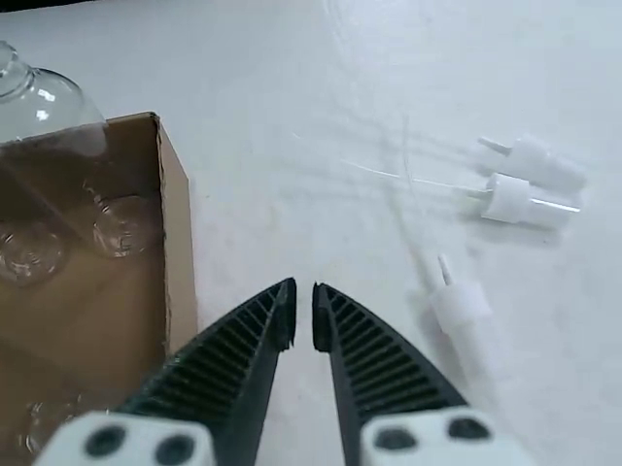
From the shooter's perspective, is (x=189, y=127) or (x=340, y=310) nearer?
(x=340, y=310)

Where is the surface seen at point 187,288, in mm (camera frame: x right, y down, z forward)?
(-63, 26, 208)

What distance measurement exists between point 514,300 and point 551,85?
0.181m

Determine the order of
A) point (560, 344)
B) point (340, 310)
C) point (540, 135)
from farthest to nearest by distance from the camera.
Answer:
point (540, 135) → point (560, 344) → point (340, 310)

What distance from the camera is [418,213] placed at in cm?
25.6

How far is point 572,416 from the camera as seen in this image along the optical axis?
0.632 ft

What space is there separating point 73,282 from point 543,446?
0.238 m

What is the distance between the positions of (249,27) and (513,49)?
0.210m

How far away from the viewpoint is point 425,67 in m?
0.330

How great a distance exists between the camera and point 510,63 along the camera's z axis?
1.085ft

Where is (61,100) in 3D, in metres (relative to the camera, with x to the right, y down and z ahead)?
(-0.098, -0.050, 0.167)

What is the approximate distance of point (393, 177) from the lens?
0.272m

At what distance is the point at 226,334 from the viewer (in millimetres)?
108

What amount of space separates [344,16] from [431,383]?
351mm

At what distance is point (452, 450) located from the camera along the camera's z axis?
0.071 meters

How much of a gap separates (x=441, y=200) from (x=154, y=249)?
0.548 feet

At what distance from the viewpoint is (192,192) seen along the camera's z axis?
266 mm

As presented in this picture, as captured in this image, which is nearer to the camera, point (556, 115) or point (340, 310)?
point (340, 310)

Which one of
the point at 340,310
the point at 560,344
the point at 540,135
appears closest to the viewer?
the point at 340,310

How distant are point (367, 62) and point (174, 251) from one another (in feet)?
0.724

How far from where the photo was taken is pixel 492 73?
0.325m

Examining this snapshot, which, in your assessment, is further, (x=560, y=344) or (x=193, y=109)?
(x=193, y=109)

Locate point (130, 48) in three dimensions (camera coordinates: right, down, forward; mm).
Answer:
(-148, -146, 345)
